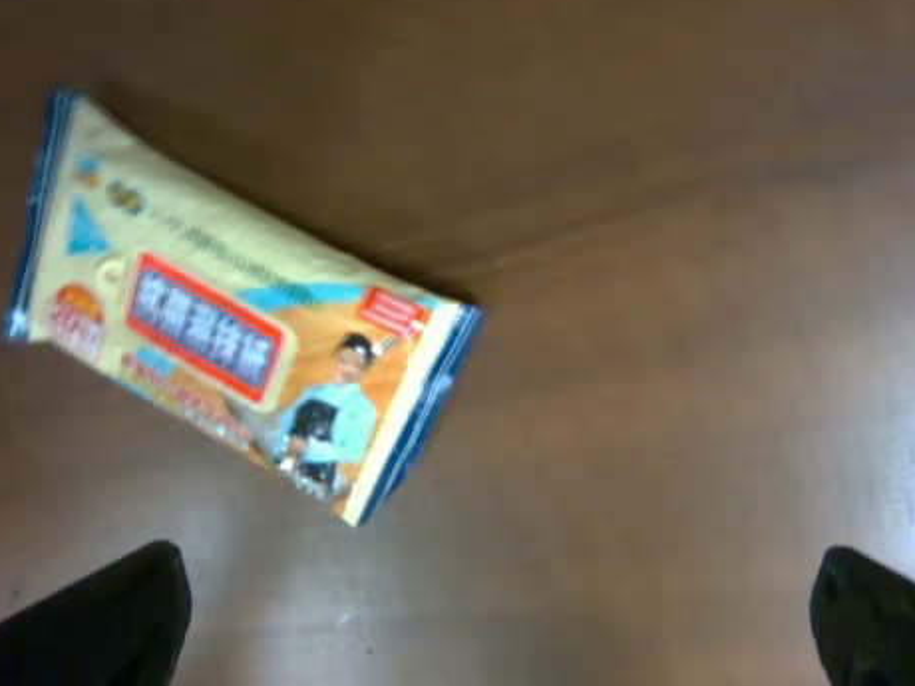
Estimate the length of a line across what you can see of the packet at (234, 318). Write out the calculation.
Actual size ~ 23.1 cm
Edges: (30, 209), (430, 423)
Size in pixels = sqrt((430 - 30)**2 + (423 - 209)**2) = 454 px
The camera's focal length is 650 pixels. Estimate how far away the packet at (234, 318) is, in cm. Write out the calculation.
Depth = focal length * actual size / size in pixels = 650 * 23.1 / 454 = 33.1 cm
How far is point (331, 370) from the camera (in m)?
0.304
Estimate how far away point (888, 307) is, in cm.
26.7
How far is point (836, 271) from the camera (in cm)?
26.8
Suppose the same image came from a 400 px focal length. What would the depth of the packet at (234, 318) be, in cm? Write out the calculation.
Depth = focal length * actual size / size in pixels = 400 * 23.1 / 454 = 20.4 cm
